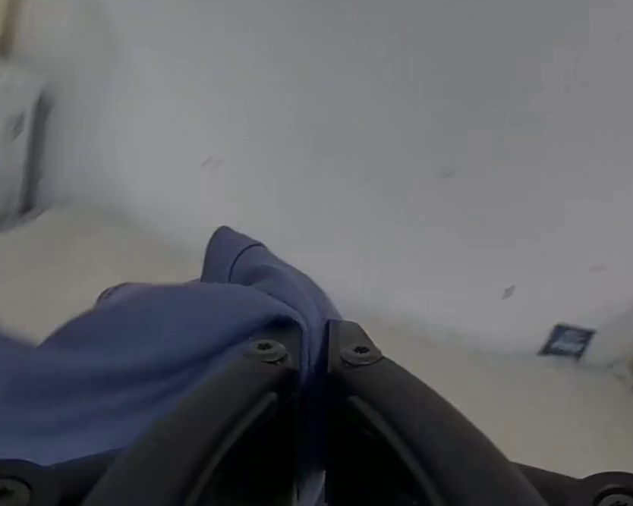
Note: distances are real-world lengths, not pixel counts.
<question>Can you measure point (7, 81) to point (253, 192)? Use a full sentence.</question>
<answer>The distance separating point (7, 81) and point (253, 192) is roughly 0.796 metres.</answer>
<question>what depth is point (96, 108) at
Use a full sentence.</question>
<answer>Seen from the camera, point (96, 108) lies at a depth of 1.219 metres.</answer>
<question>camera to point (36, 221) distance pls
Use a full sentence.</question>
<answer>The distance from the camera to point (36, 221) comes out to 1.059 metres.</answer>
<question>distance camera point (517, 196)
Use a full sentence.</question>
<answer>Along the camera's viewing axis, point (517, 196) is 1.166 metres out.</answer>
<question>Camera-to-point (253, 192) range? Use a full sentence.</question>
<answer>The estimated depth of point (253, 192) from the camera is 1.251 metres.</answer>
